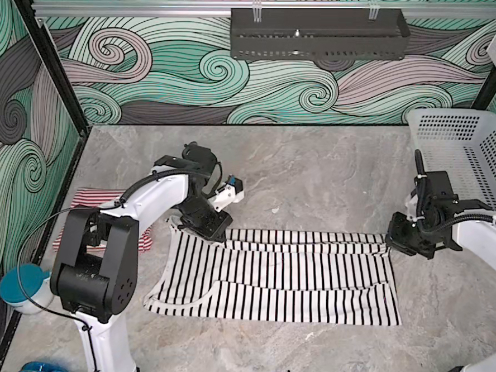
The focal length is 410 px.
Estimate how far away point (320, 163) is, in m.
1.142
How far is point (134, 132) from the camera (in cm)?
122.4
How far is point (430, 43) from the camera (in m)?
1.066
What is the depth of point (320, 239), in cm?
97.7
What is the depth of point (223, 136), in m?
1.212
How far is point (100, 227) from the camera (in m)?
0.546
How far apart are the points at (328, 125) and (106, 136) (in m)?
0.674
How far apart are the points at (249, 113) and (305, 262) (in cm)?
49.6
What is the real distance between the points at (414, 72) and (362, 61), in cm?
15.5
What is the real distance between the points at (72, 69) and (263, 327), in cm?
84.6
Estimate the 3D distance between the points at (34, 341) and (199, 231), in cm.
41.1
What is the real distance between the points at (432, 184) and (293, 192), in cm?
40.8
